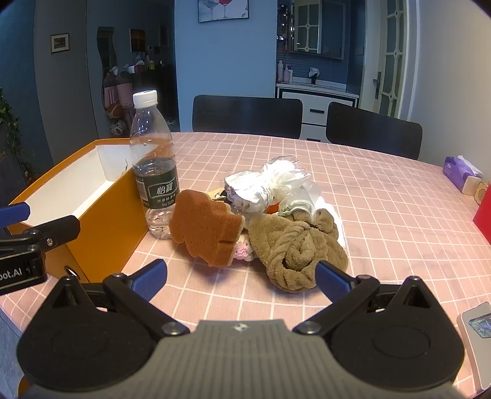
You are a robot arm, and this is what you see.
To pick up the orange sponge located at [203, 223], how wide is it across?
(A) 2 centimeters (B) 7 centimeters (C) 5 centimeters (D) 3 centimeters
B
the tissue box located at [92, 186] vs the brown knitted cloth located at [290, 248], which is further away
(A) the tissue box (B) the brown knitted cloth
A
